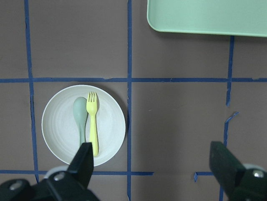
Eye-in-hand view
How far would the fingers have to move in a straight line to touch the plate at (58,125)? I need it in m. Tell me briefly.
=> I estimate 0.379 metres.
